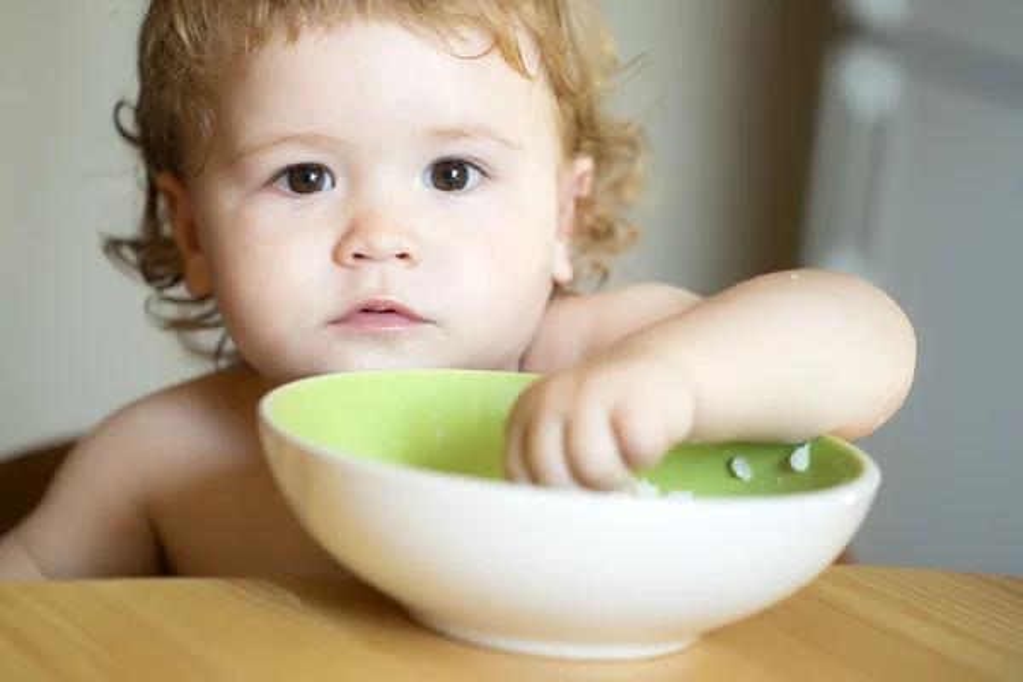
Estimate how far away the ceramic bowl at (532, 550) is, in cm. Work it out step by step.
Opposite edges: (258, 413), (853, 538)
Real size ≈ 14.4 cm
Size in pixels = √((853 − 258)² + (538 − 413)²) = 608 px
Focal length ≈ 2320 px
Depth = focal length × real size ÷ size in pixels = 2320 × 14.4 ÷ 608 = 54.9 cm
